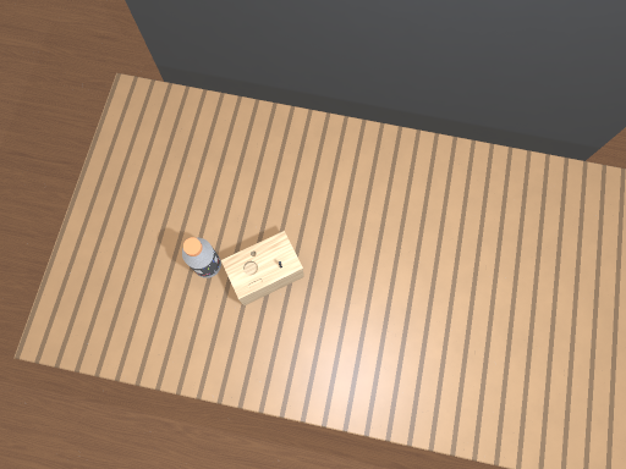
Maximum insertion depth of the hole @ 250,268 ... 1.1 cm
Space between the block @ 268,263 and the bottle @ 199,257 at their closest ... 1.4 cm
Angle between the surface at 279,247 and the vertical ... 90 deg
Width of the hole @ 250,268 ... 2.6 cm
